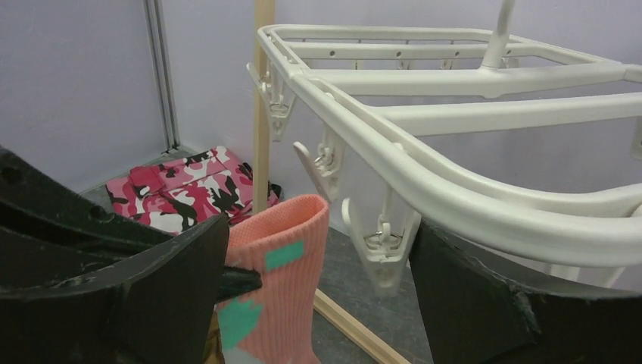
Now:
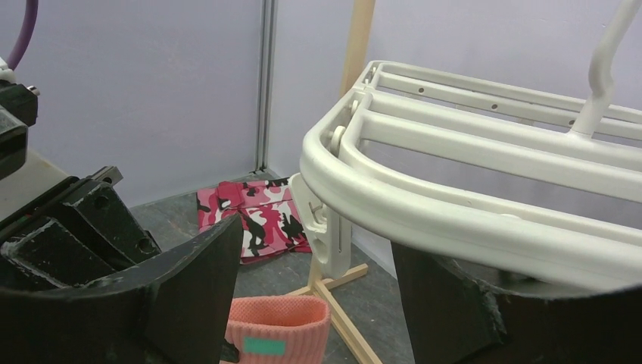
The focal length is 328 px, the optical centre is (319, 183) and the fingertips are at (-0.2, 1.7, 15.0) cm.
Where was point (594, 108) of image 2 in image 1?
[499, 44]
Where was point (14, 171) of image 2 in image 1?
out of view
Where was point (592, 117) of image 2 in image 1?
[497, 52]
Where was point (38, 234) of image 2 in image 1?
out of view
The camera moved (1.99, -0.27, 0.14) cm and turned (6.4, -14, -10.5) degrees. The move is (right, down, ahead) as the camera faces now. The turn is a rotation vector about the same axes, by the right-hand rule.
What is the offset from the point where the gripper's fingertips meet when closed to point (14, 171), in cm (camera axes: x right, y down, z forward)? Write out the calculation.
In image 1: out of view, so can't triangulate
Depth by eye ≈ 15.7 cm
Right of the camera = (x − centre x) × depth ÷ focal length = (14 − 319) × 15.7 ÷ 328 = -14.6 cm
Down from the camera = (y − centre y) × depth ÷ focal length = (171 − 183) × 15.7 ÷ 328 = -0.6 cm
From the fingertips = (right, down, depth) − fingertips = (-14.6, -0.6, 15.7) − (-0.2, 1.7, 15.0) = (-14.4, -2.3, 0.7) cm
Between the fingers? no
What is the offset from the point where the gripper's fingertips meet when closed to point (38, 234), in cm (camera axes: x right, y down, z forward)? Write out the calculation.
In image 1: out of view, so can't triangulate
Depth by eye ≈ 14.6 cm
Right of the camera = (x − centre x) × depth ÷ focal length = (38 − 319) × 14.6 ÷ 328 = -12.5 cm
Down from the camera = (y − centre y) × depth ÷ focal length = (234 − 183) × 14.6 ÷ 328 = 2.3 cm
From the fingertips = (right, down, depth) − fingertips = (-12.5, 2.3, 14.6) − (-0.2, 1.7, 15.0) = (-12.3, 0.6, -0.4) cm
Between the fingers? no
